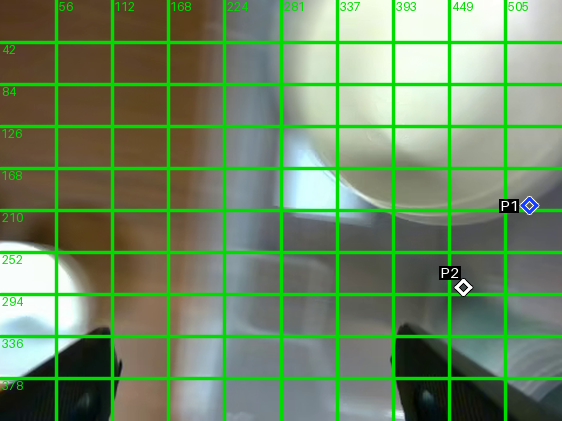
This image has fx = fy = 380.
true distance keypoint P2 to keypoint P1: 9.2 centimeters
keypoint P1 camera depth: 34.4 centimeters
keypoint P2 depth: 35.1 centimeters
